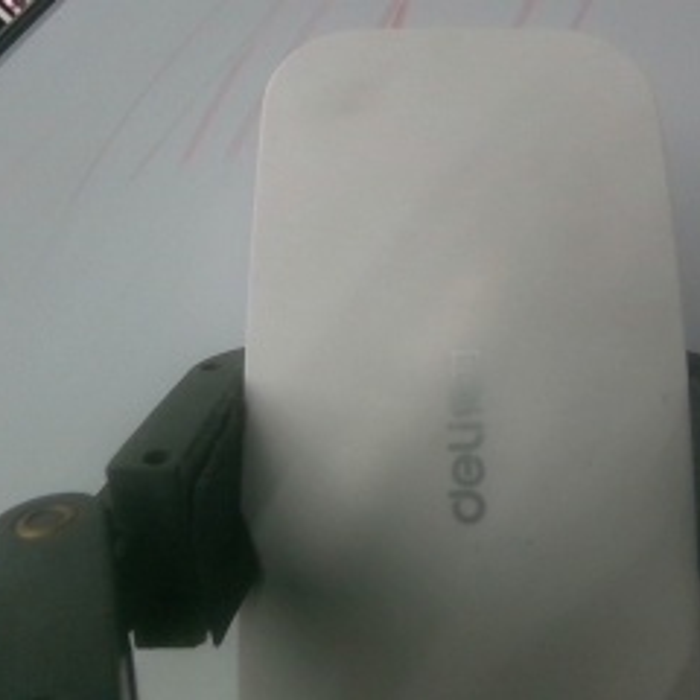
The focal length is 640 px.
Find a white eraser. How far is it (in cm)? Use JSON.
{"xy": [468, 497], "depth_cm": 8.4}
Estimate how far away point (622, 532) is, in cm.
8.3
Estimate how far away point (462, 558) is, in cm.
8.3
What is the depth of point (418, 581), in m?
0.08
